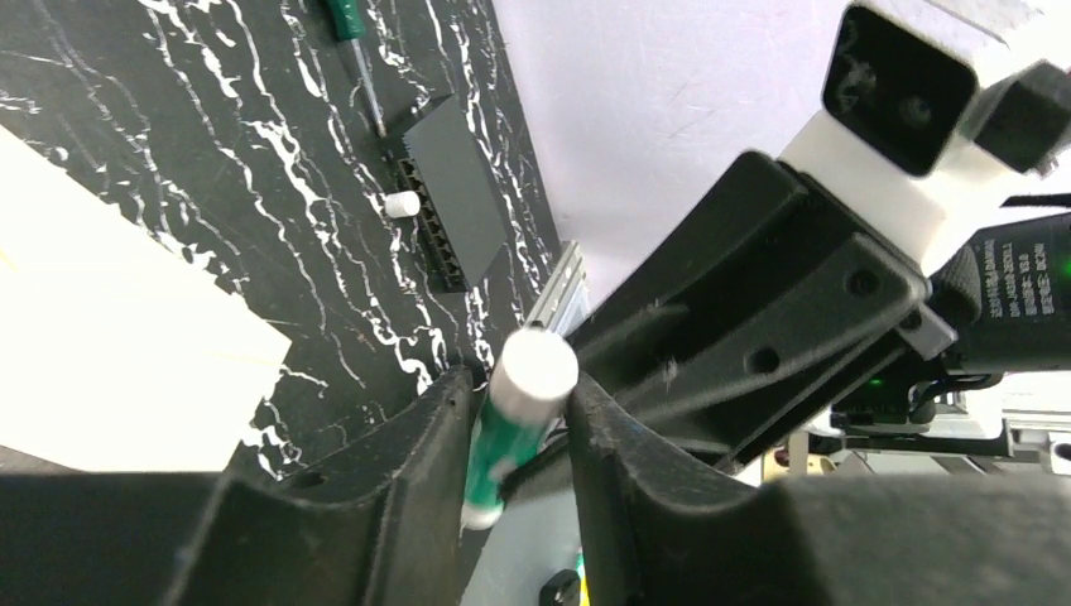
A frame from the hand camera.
How broad is the green glue stick in inches?
=> 0.7 inches.
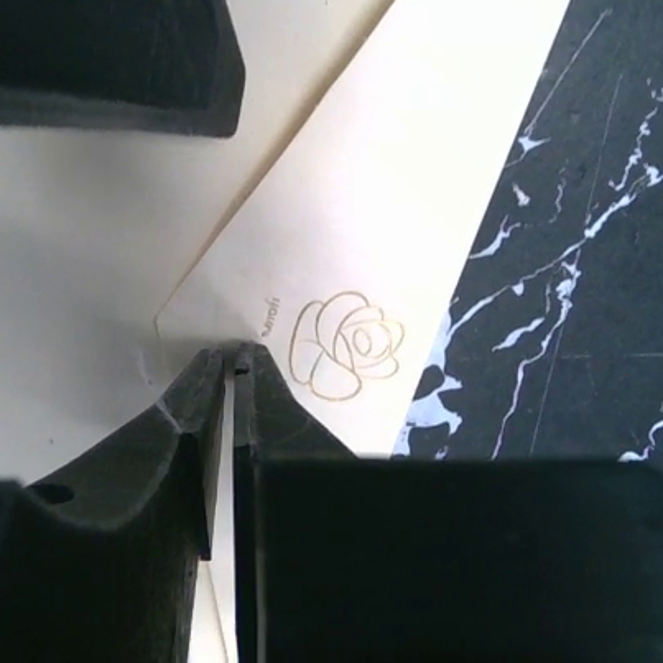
How broad is the gold rose in inches?
=> 0.9 inches.
